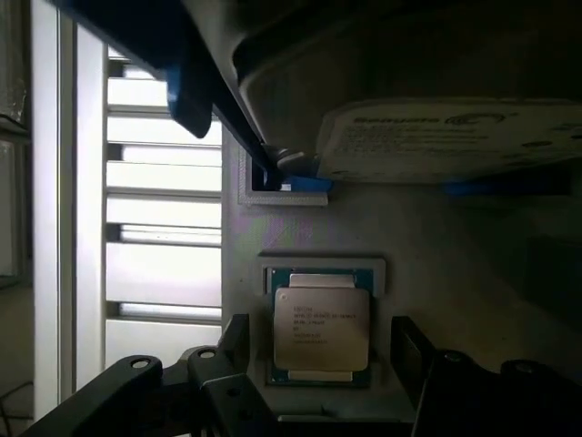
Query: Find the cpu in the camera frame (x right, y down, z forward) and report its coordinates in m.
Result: (0.015, 0.047, 0.158)
